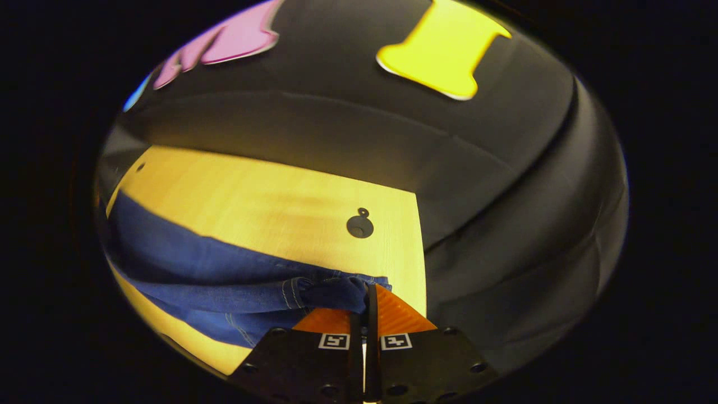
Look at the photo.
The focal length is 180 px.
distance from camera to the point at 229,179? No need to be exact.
Depth: 0.35 meters.
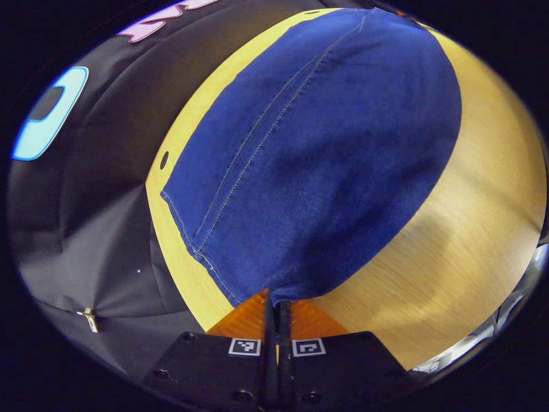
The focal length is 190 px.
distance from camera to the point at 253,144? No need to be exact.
Depth: 0.19 meters.
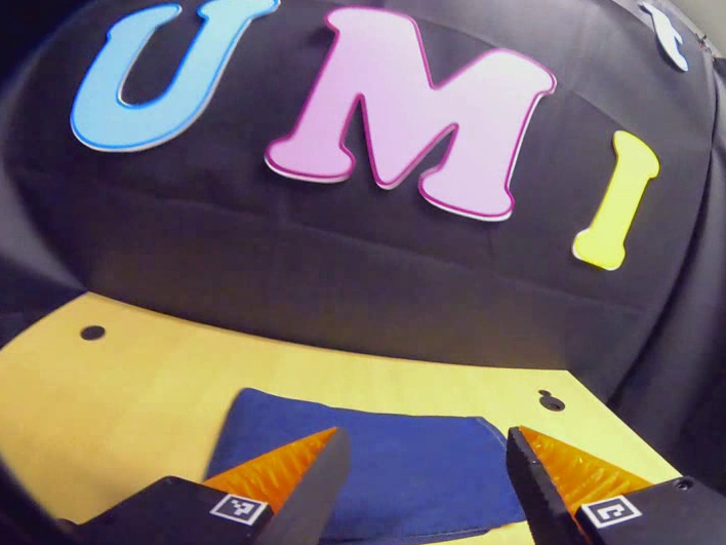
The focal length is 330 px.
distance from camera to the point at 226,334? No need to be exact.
Depth: 0.54 meters.
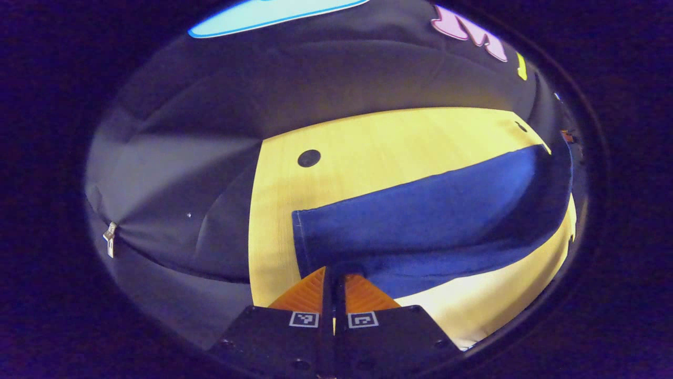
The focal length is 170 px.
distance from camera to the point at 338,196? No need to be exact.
Depth: 0.32 meters.
